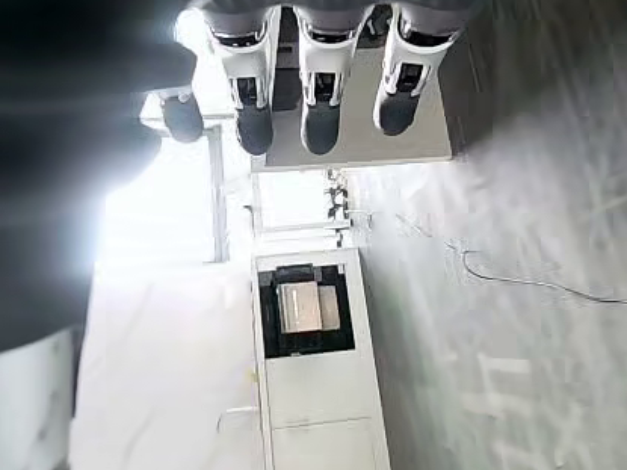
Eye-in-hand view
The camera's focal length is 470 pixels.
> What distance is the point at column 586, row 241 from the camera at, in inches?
46.7in
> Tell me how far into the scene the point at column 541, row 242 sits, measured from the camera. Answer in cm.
136.2cm
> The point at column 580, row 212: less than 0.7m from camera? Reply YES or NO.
NO
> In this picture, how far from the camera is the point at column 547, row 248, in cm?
133.3cm
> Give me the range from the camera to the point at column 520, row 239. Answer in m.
1.456m
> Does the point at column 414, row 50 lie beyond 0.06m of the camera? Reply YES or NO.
YES
